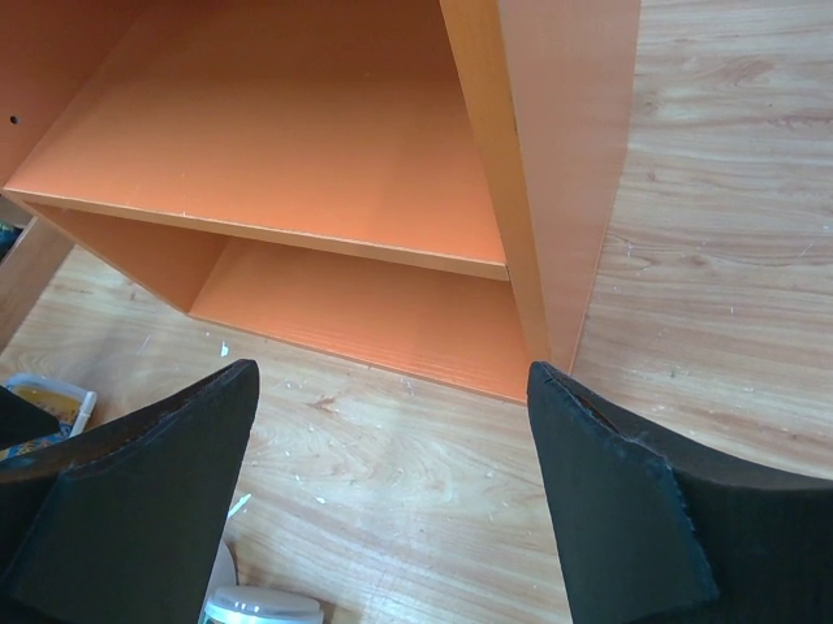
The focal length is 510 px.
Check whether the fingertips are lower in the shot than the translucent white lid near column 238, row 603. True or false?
false
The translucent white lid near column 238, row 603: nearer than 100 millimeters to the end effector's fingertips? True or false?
false
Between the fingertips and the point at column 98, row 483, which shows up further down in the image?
the point at column 98, row 483
